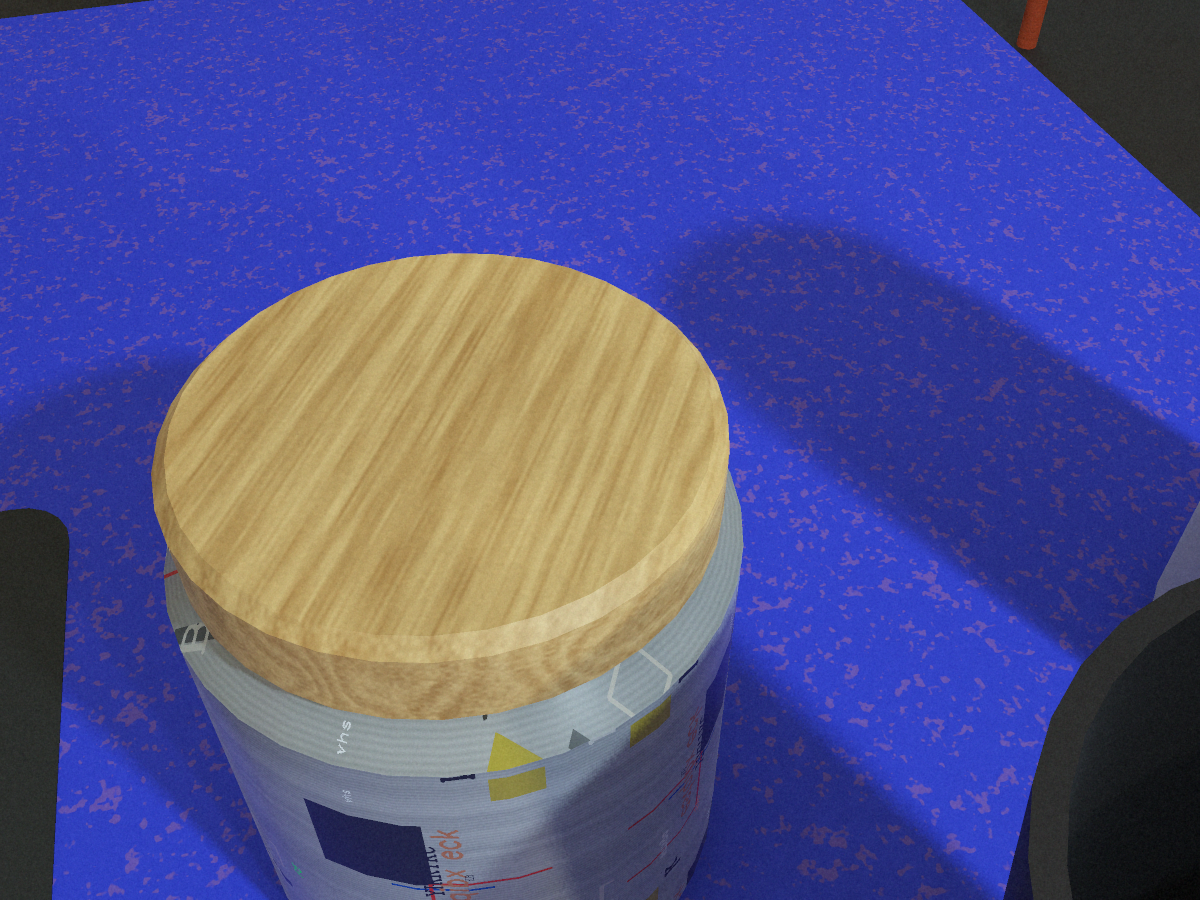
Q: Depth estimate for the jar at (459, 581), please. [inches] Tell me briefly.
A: Roughly 5.2 in.
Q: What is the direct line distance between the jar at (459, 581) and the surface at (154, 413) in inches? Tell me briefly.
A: Close to 7.3 in.
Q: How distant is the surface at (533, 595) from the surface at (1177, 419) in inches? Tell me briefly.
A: That's roughly 8.4 in.
